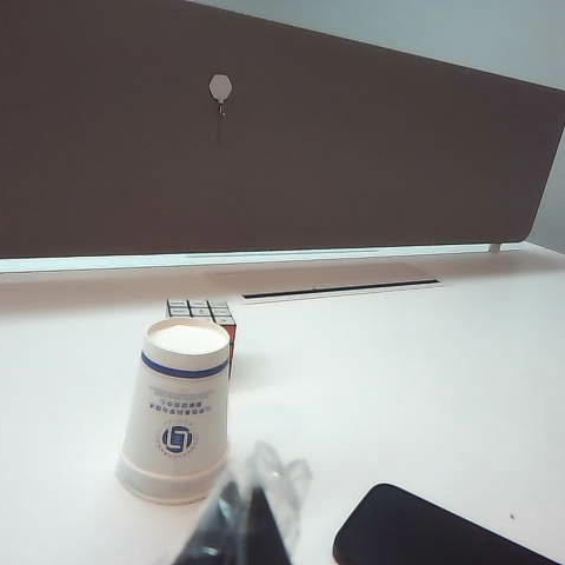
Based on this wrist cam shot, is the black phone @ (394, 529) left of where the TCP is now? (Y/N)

N

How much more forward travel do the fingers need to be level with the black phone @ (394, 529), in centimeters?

15.9 centimeters

